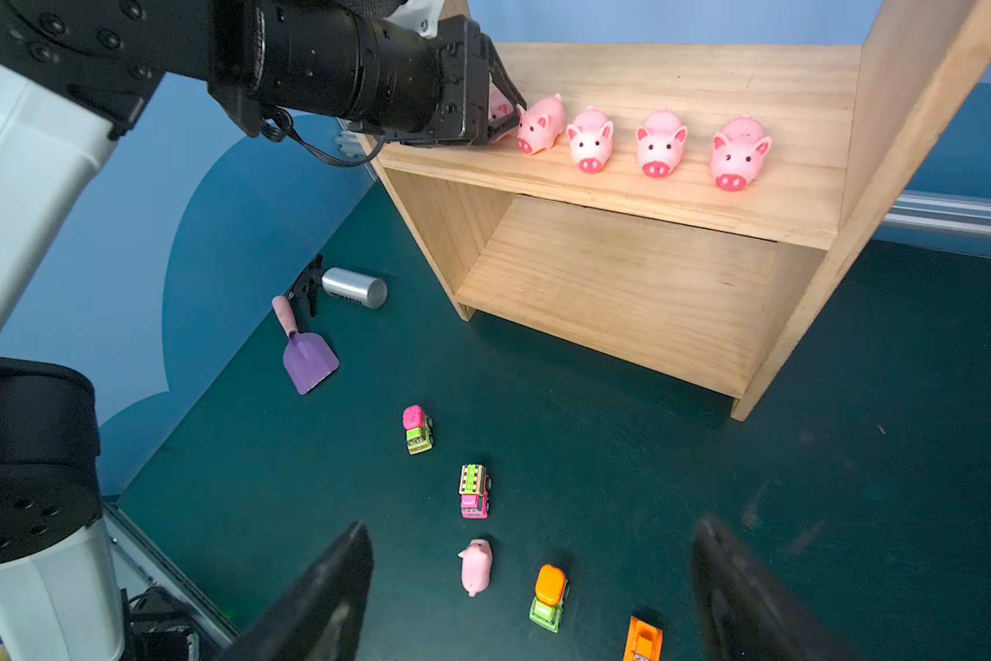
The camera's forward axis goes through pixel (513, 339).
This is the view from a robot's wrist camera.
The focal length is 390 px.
Express the orange-green vehicle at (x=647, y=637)'s location in a fingertip-centered frame whose axes match the camera (x right, y down, z forward). Units: mm. Answer: (112, 216, 252)
Relative to the point where the closed fingertips meet, find the position of the pink pig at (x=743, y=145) along the camera axes x right, y down, z forward. Give the answer in mm. Answer: (136, -148, 144)
